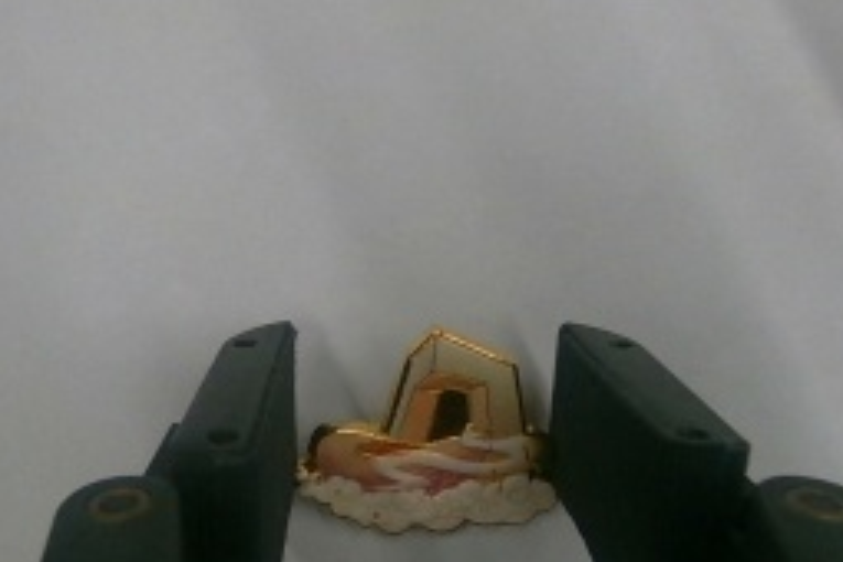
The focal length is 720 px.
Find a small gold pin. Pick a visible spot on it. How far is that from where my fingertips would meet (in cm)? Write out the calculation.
Where the fingertips would meet: at (406, 375), depth ≈ 11.2 cm
Small gold pin: at (431, 471), depth ≈ 8.9 cm
Ahead = object depth - fingertip depth = 8.9 - 11.2 = -2.3 cm
Right of the fingertips ≈ 0.1 cm
Down from the fingertips ≈ 1.1 cm
Total distance = √(ahead² + right² + down²) = √((-2.3)² + 0.1² + 1.1²) = 2.6 cm
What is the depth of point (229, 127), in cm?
11.5
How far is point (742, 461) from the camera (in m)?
0.068
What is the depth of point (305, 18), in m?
0.117
